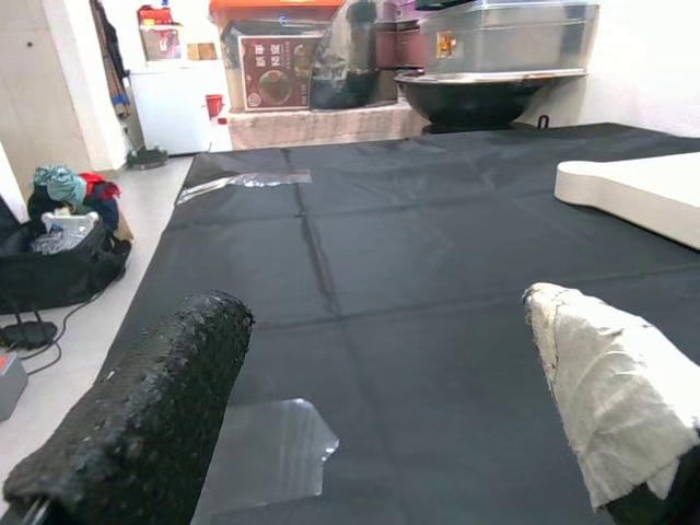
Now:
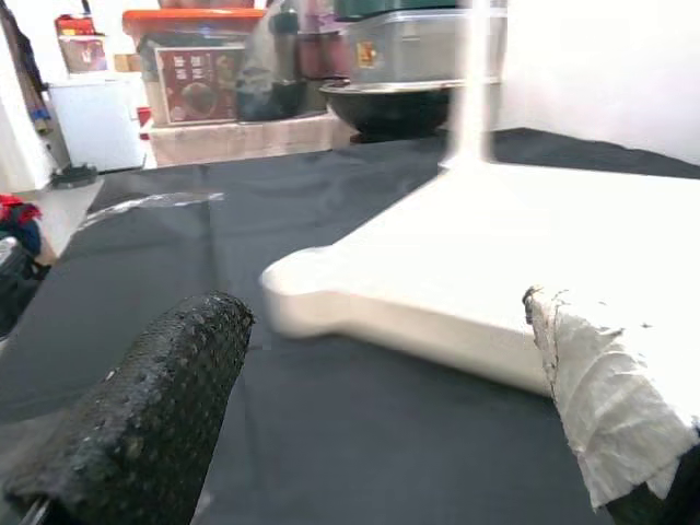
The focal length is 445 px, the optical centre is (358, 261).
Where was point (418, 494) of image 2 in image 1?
[546, 465]
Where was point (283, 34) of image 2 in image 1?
[360, 23]
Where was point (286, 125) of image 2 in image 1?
[357, 113]
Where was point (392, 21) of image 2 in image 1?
[475, 9]
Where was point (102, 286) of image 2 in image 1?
[210, 254]
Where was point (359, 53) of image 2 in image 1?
[438, 42]
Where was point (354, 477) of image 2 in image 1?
[480, 443]
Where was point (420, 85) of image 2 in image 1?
[500, 76]
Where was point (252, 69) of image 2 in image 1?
[328, 58]
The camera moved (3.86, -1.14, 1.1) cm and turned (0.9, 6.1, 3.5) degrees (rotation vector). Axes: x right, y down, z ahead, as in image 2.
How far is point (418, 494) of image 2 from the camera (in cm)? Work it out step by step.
Same point in image 1: (546, 465)
Lens distortion: small
Corrected for the turn = (546, 465) rotated by (-0.9, -6.1, -3.5) degrees = (505, 455)
Disparity in x = 505 - 418 = 87 px
Pixels from centre = 505 - 358 = 147 px
Depth = (focal length * move right - pixels from centre * move ahead) / disparity = (445 * 3.86 - 147 * 1.1) / 87 = (1717.7 - 161.7) / 87 = 1556 / 87 = 17.9 cm
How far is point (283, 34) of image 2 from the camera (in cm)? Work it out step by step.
Same point in image 1: (360, 23)
Lens distortion: small
Corrected for the turn = (360, 23) rotated by (-0.9, -6.1, -3.5) degrees = (298, 32)
Disparity in x = 298 - 283 = 15 px
Pixels from centre = 298 - 358 = -60 px
Depth = (focal length * move right - pixels from centre * move ahead) / disparity = (445 * 3.86 - (-60) * 1.1) / 15 = (1717.7 - (-66)) / 15 = 1783.7 / 15 = 118.9 cm
